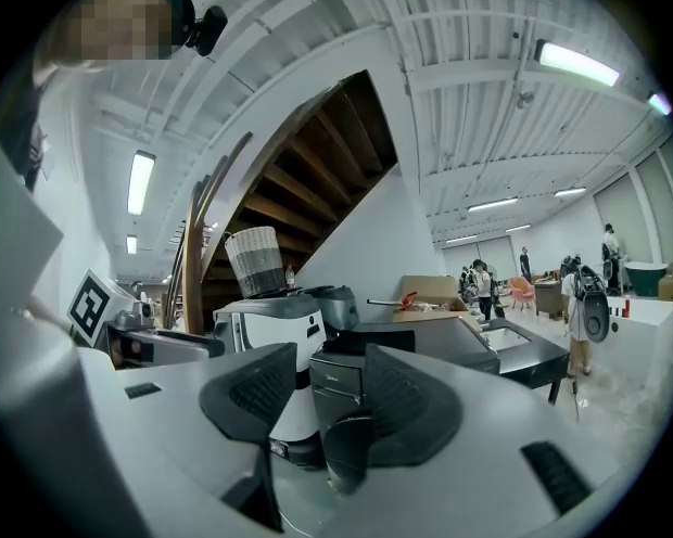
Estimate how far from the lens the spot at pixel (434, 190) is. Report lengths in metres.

Around 2.58 metres

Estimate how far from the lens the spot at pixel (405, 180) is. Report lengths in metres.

Around 1.86 metres

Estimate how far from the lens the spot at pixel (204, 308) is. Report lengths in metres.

Around 1.52 metres

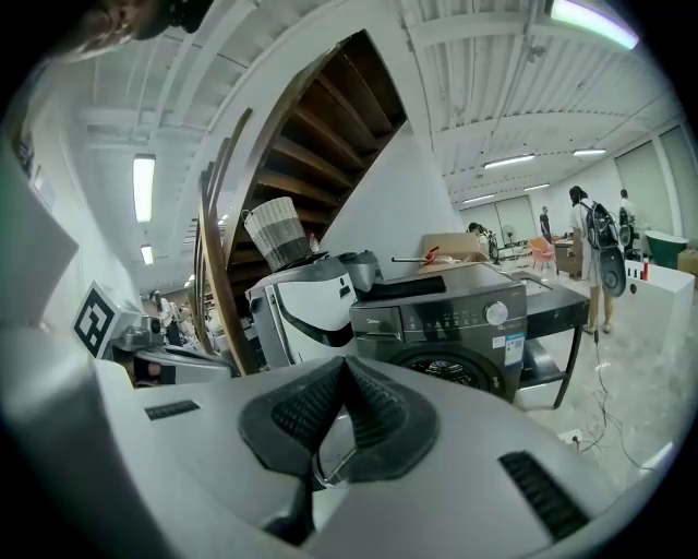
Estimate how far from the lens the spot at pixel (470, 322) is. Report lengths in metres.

Around 0.41 metres

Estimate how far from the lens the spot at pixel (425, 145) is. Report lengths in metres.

Around 1.73 metres

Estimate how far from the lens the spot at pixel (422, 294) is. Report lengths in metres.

Around 0.55 metres

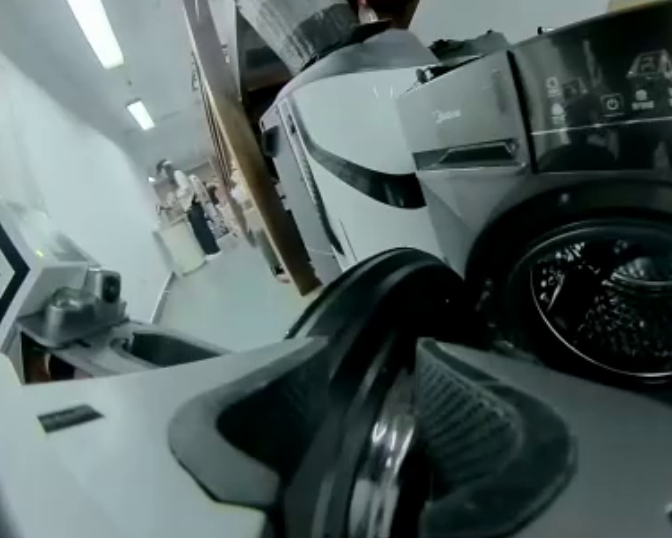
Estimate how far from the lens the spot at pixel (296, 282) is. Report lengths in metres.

Around 1.84 metres

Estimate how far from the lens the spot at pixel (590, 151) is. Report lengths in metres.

Around 0.16 metres

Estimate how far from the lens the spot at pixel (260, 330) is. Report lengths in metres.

Around 1.76 metres

